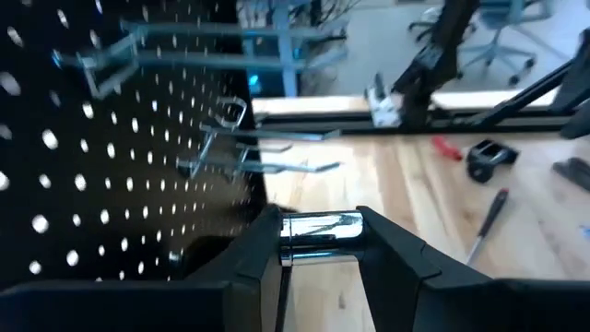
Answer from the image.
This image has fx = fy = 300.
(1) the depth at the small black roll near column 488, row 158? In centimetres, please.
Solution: 51.1 centimetres
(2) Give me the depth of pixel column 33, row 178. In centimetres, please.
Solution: 11.9 centimetres
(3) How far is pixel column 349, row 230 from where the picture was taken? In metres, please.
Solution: 0.094 metres
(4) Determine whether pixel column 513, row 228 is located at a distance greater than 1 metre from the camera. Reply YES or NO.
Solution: NO
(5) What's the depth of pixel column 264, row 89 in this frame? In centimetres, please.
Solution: 245.4 centimetres
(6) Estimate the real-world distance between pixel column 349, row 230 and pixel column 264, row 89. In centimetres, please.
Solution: 246.8 centimetres
